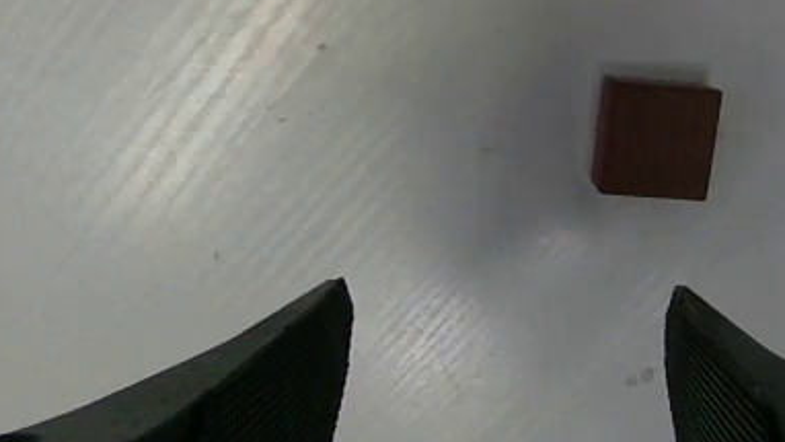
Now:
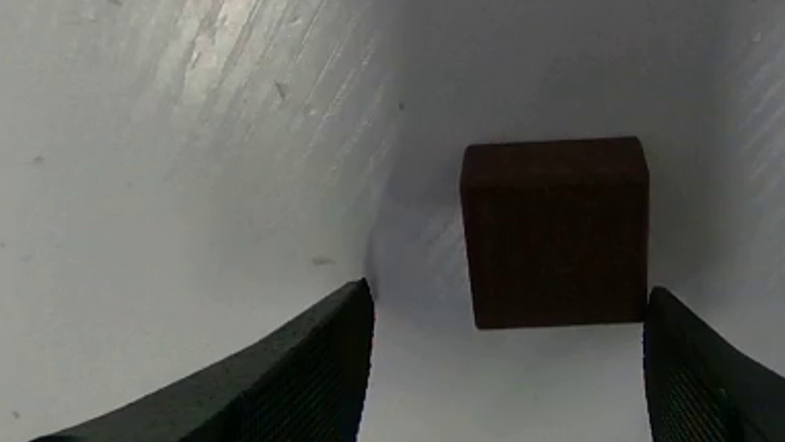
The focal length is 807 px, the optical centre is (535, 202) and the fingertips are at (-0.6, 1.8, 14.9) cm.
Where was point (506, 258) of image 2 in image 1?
[632, 139]
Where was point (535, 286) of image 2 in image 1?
[642, 162]
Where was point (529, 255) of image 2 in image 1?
[645, 139]
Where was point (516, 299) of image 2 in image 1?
[629, 165]
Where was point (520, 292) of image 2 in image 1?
[633, 161]
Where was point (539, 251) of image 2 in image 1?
[652, 137]
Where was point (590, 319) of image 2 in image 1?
[674, 194]
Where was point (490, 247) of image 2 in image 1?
[616, 125]
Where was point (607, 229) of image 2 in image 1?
[696, 127]
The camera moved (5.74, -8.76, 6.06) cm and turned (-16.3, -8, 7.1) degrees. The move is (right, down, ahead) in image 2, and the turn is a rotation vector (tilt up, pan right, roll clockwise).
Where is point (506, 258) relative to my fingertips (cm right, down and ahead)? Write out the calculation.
In image 1: (632, 139)
Lens distortion: small
Without the rotation = (632, 139) rotated by (16.3, 8, -7.1) degrees = (736, -130)
Shift in y = -130 - 258 = -388 px
Pixels from centre = -130 - 202 = -332 px
Depth = (focal length * move down - pixels from centre * move ahead) / shift = (807 * (-8.76) - (-332) * 6.06) / (-388) = (-7069.32 - (-2011.92)) / (-388) = -5057.4 / (-388) = 13.0 cm
Right of the camera = (x - centre x) * depth / focal length = (506 - 535) * 13.0 / 807 = -0.5 cm
Down from the camera = (y - centre y) * depth / focal length = (258 - 202) * 13.0 / 807 = 0.9 cm
Offset = (right, down, depth) - fingertips = (-0.5, 0.9, 13.0) - (-0.6, 1.8, 14.9) = (0.1, -0.9, -1.9) cm
If I closed now, would that point be between the fingertips? no
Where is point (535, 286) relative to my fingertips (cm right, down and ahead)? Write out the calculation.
In image 1: (642, 162)
Lens distortion: small
Without the rotation = (642, 162) rotated by (16.3, 8, -7.1) degrees = (749, -105)
Shift in y = -105 - 286 = -391 px
Pixels from centre = -105 - 202 = -307 px
Depth = (focal length * move down - pixels from centre * move ahead) / shift = (807 * (-8.76) - (-307) * 6.06) / (-391) = (-7069.32 - (-1860.42)) / (-391) = -5208.9 / (-391) = 13.3 cm
Right of the camera = (x - centre x) * depth / focal length = (535 - 535) * 13.3 / 807 = 0.0 cm
Down from the camera = (y - centre y) * depth / focal length = (286 - 202) * 13.3 / 807 = 1.4 cm
Offset = (right, down, depth) - fingertips = (0.0, 1.4, 13.3) - (-0.6, 1.8, 14.9) = (0.6, -0.4, -1.6) cm
If I closed now, would that point be between the fingertips? maybe
